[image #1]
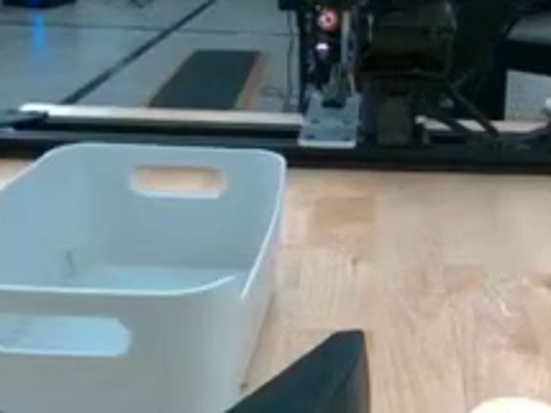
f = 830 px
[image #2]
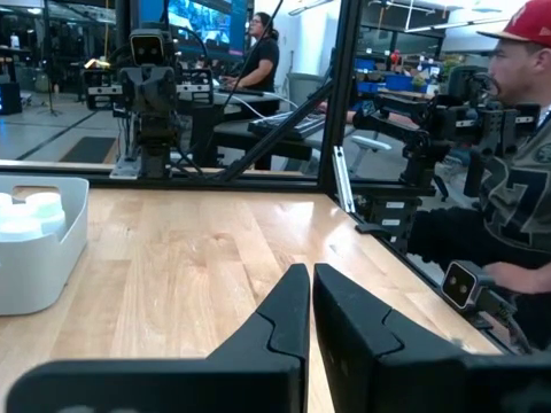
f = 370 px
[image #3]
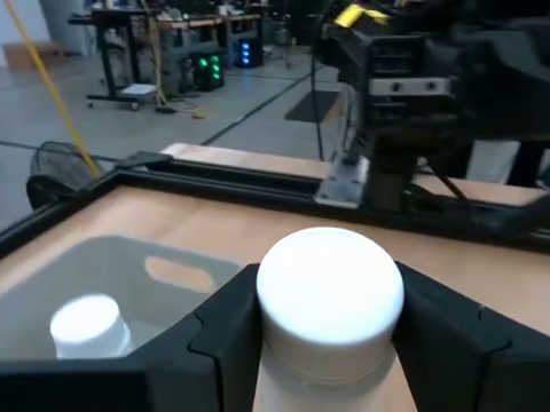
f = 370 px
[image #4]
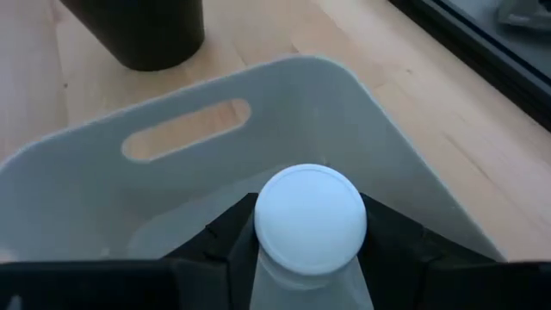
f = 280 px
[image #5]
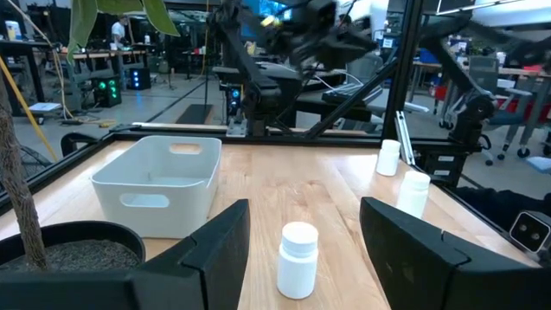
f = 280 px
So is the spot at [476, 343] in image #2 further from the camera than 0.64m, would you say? no
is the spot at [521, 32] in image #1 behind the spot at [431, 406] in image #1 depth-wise yes
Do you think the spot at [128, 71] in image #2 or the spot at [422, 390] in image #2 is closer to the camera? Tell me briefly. That's the spot at [422, 390] in image #2.
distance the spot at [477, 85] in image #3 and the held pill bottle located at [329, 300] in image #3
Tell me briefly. About 0.175m apart.
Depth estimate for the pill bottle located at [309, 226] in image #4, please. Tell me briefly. The pill bottle located at [309, 226] in image #4 sits about 0.084m away.
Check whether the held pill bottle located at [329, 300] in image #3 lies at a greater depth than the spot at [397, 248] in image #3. no
